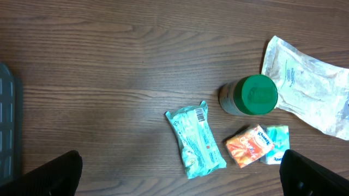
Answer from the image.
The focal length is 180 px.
**Question:** How wide do my fingers need to spread to hold the orange pack at x=248, y=145? I need it in centimetres.
**Answer:** Around 7.6cm, I'd say.

**Question:** What's the distance from my viewpoint to the green-lidded jar at x=251, y=95? I need it in centimetres.
**Answer:** Looks like 27.7cm.

**Question:** Does the grey bin at x=8, y=125 or the orange pack at x=248, y=145 sit farther from the camera?
**Answer:** It would be the orange pack.

